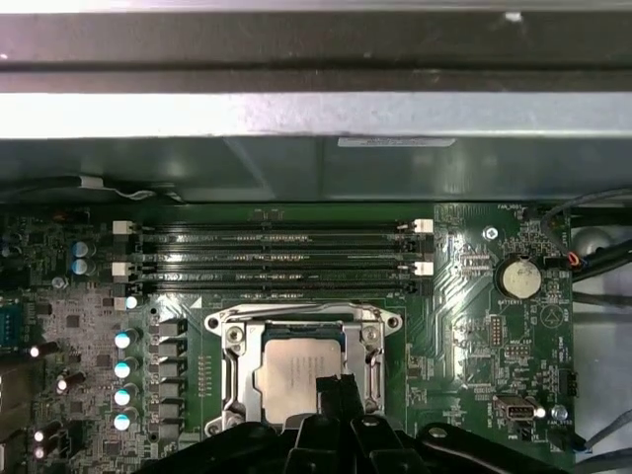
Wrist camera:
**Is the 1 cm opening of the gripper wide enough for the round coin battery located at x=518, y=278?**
no

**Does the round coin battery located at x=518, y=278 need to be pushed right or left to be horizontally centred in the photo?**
left

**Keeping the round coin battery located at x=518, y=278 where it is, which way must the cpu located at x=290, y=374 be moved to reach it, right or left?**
right

